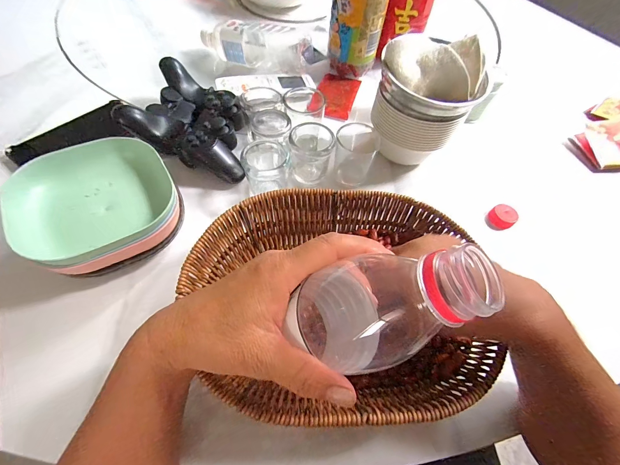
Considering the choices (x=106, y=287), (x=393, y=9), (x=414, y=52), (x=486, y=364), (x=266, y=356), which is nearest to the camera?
(x=266, y=356)

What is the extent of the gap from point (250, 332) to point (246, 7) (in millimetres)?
815

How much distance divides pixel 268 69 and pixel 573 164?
0.53 m

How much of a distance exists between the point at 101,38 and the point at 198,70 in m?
0.22

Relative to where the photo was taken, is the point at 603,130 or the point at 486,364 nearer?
the point at 486,364

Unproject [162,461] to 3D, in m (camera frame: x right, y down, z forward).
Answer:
(-0.099, 0.154, 0.195)

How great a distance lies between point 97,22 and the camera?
23.82 inches

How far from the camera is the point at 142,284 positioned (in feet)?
1.01

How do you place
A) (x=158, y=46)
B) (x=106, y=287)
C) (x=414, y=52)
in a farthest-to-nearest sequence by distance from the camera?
(x=158, y=46)
(x=414, y=52)
(x=106, y=287)

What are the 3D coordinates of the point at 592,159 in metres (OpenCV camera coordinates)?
(0.429, -0.110, 0.442)

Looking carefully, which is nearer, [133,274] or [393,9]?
[133,274]

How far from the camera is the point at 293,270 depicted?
16.6 centimetres

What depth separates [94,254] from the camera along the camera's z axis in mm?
269

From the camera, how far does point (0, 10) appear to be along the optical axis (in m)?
0.61

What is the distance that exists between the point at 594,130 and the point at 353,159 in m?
0.39

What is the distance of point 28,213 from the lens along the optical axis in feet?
0.91

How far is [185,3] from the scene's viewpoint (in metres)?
0.69

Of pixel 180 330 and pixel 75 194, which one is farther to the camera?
pixel 75 194

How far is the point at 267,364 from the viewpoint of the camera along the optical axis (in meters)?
0.15

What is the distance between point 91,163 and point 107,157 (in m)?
0.02

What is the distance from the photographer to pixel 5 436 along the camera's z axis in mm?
232

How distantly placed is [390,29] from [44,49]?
63.9 centimetres

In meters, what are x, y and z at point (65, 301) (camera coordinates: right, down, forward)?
(-0.239, 0.068, 0.285)
